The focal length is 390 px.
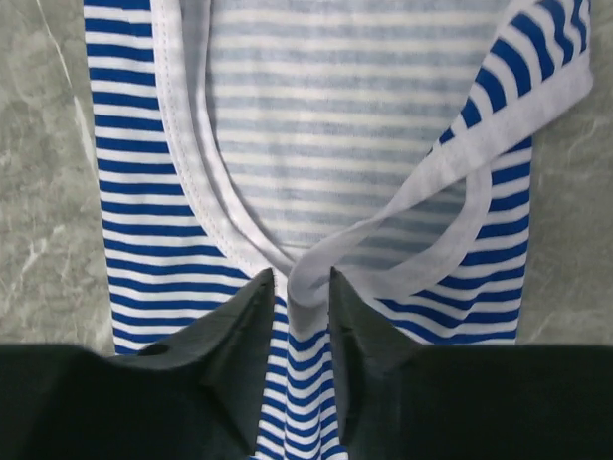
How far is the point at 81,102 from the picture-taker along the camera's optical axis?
0.186 meters

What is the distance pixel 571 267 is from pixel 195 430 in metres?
0.160

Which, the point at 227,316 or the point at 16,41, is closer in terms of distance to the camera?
the point at 227,316

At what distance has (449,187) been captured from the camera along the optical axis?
15.3 centimetres

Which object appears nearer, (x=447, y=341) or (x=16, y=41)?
(x=447, y=341)

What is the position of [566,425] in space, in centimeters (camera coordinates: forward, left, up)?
(2.9, -2.0, -1.5)

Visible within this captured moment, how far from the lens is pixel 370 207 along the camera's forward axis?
16.8cm

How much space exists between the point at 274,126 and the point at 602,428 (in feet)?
0.512

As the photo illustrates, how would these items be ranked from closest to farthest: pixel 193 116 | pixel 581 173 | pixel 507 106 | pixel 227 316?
pixel 227 316
pixel 507 106
pixel 581 173
pixel 193 116

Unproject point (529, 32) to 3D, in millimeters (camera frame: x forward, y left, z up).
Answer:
(118, -69, 61)

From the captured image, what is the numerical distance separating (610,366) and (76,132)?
0.714 ft

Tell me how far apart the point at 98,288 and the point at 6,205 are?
0.066 metres

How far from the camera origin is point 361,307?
103 mm

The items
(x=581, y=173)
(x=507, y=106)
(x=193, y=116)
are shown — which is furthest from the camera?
(x=193, y=116)

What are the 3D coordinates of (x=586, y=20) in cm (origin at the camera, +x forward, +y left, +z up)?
(12.3, -9.0, 6.7)

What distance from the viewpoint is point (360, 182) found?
0.548 ft

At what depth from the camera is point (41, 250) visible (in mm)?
212

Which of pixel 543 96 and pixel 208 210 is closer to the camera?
pixel 543 96

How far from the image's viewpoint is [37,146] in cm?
19.7

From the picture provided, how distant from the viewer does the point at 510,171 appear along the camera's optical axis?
0.436ft

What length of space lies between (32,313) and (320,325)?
17.0 centimetres

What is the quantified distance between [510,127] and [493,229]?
37 mm

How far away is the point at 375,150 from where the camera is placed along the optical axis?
163 mm
